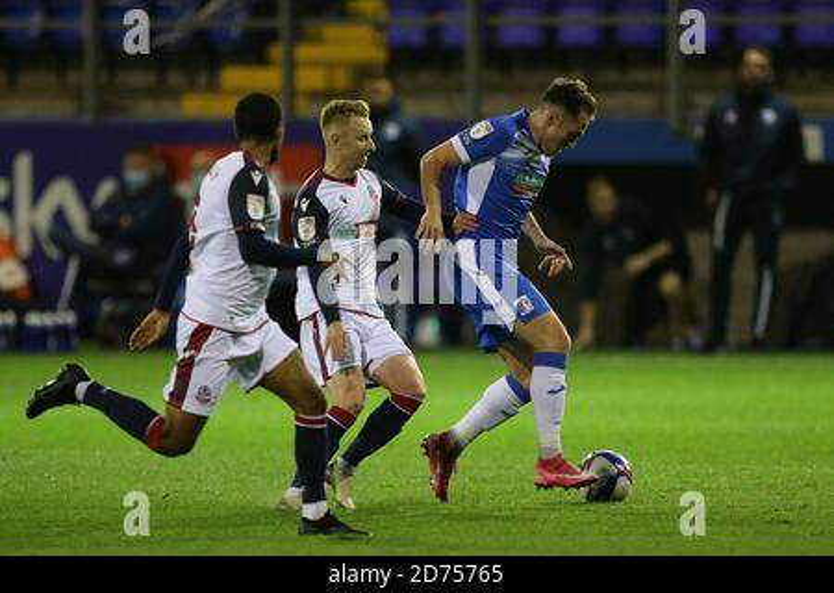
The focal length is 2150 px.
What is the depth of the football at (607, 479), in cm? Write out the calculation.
Opposite edges: (606, 449), (606, 502)
Physical size ≈ 24.0 cm
Size in the image = 502 − 449 = 53 px
Depth = focal length × physical size ÷ size in the image = 2150 × 24.0 ÷ 53 = 973.6 cm
